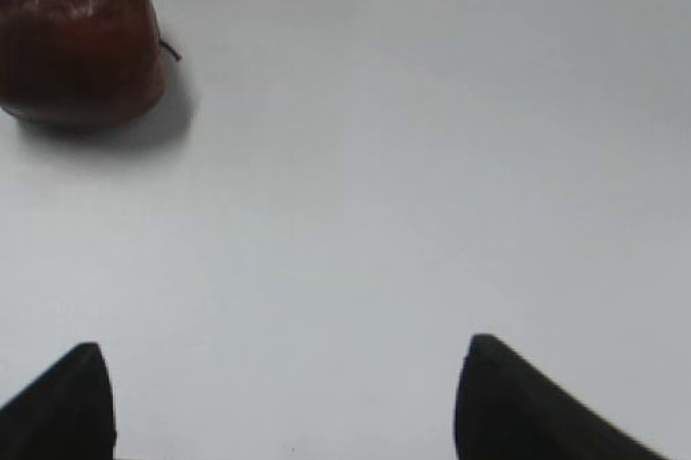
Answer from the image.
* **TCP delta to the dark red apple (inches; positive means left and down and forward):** [3.3, -1.6, 7.0]
